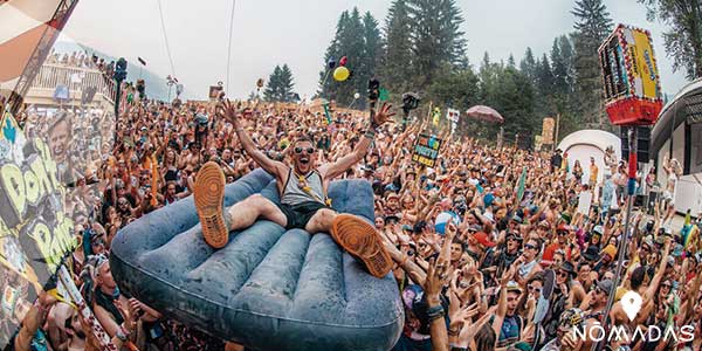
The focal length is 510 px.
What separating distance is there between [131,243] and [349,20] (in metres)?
59.1

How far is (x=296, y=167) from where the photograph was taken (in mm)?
5258

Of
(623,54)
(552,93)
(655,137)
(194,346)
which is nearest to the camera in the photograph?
(194,346)

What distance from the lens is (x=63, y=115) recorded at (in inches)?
118

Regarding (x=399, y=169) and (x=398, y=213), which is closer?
(x=398, y=213)

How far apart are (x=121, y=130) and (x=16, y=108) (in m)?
7.59

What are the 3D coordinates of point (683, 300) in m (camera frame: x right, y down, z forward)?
(4.16, 1.56, 6.34)

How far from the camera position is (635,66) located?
14.1ft

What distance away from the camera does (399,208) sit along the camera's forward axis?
8.09 meters

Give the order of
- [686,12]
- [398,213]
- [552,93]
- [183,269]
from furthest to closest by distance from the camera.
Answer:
[552,93] → [686,12] → [398,213] → [183,269]

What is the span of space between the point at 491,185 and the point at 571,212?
6.69 feet

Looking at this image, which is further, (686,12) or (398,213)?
(686,12)

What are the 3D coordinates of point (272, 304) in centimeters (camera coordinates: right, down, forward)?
(-40, 65, 256)

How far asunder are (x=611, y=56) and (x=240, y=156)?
708 cm

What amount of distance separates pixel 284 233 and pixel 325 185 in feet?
4.57

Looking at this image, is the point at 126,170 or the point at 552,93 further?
the point at 552,93

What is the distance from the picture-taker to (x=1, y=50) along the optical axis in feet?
7.94

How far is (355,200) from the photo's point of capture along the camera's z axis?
16.4ft

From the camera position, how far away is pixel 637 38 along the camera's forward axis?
4387 millimetres

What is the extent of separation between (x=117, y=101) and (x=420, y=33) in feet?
145

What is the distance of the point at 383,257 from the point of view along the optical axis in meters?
3.05

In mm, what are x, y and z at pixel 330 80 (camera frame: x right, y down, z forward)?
(-2178, -10144, 53938)

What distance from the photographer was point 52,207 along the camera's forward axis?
2650mm
